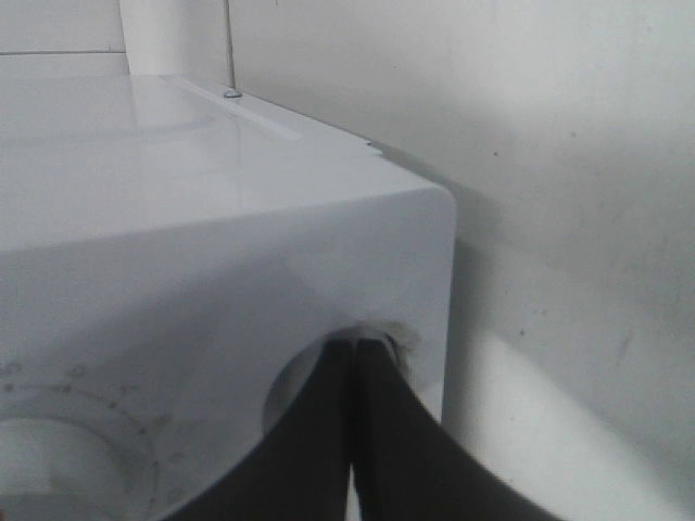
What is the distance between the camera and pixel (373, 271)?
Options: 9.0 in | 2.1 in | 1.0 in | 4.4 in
4.4 in

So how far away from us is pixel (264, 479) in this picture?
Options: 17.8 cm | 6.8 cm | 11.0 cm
6.8 cm

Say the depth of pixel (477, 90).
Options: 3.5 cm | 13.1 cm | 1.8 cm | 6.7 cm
13.1 cm

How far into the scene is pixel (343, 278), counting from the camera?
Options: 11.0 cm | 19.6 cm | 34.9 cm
11.0 cm

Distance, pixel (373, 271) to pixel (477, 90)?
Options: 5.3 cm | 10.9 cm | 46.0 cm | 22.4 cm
5.3 cm

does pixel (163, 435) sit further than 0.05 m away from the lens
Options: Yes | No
Yes

